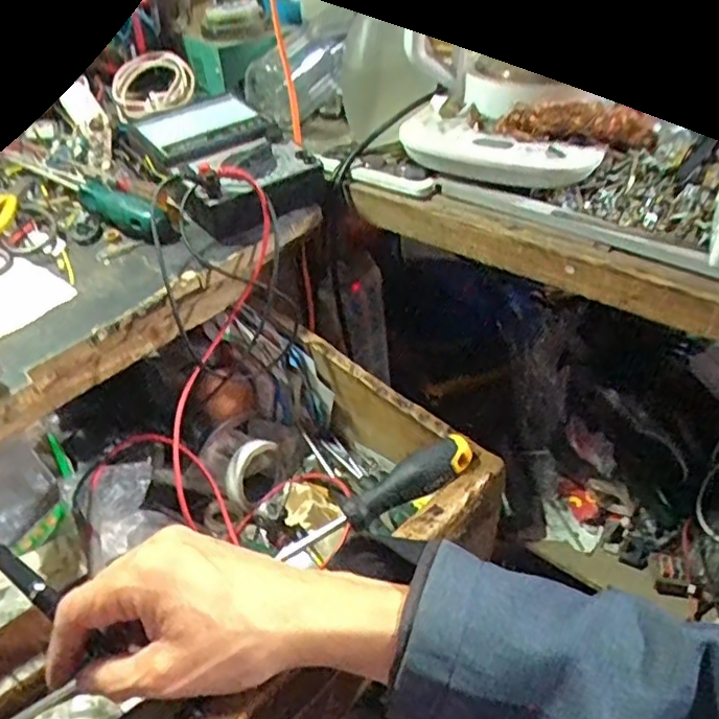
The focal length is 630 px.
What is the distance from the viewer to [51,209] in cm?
54.6

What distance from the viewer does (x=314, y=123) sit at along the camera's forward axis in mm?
664

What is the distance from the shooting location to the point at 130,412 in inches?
21.99

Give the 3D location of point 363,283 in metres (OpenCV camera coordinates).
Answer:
(0.004, -0.077, 0.637)

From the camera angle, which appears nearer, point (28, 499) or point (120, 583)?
point (120, 583)

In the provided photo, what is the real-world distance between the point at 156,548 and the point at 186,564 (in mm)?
20

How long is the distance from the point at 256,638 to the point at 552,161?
1.264 ft

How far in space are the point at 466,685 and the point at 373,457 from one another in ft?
0.828

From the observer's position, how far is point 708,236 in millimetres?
433

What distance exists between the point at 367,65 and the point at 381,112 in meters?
0.041

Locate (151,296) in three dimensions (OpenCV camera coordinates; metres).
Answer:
(-0.150, -0.046, 0.453)

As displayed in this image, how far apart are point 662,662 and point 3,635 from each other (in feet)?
1.321

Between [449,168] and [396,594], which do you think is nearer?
[396,594]

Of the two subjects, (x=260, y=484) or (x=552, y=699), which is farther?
(x=260, y=484)

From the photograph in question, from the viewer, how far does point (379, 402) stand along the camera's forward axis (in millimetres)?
492

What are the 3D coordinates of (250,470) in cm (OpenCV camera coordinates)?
(-9.0, 9.2, 51.7)

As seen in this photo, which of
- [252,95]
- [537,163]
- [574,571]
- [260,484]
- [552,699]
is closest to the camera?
[552,699]

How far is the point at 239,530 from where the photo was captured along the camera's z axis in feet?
1.676

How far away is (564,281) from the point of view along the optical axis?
18.17 inches

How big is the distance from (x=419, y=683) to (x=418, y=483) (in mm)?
136

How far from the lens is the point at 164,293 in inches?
17.88

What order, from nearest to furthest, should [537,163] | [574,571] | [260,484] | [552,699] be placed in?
[552,699] < [537,163] < [260,484] < [574,571]

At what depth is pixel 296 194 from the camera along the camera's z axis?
1.704 ft
